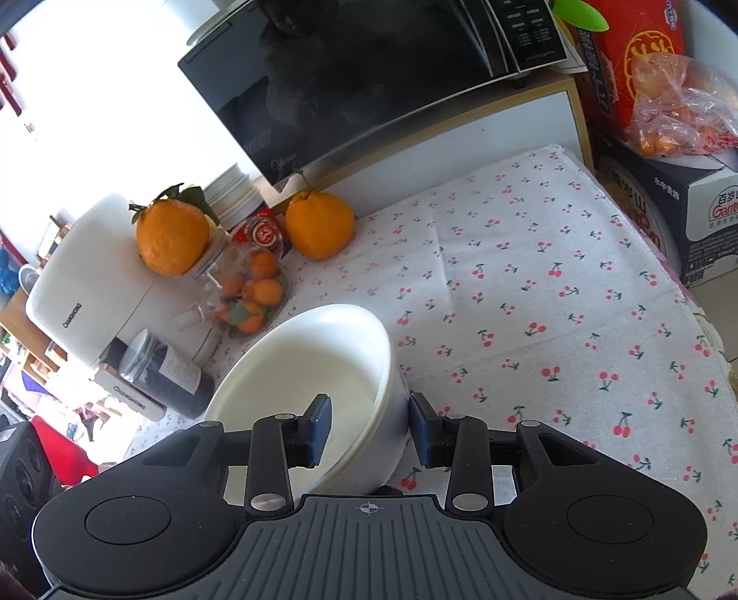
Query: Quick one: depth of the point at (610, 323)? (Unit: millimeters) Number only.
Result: 212
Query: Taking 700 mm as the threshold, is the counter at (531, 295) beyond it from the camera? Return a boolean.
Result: False
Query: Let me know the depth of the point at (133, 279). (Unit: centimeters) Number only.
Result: 37.9
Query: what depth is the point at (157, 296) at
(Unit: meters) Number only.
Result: 0.403
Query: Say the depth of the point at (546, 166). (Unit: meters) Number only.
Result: 0.362
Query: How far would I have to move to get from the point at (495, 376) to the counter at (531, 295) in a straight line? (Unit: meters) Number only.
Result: 0.081
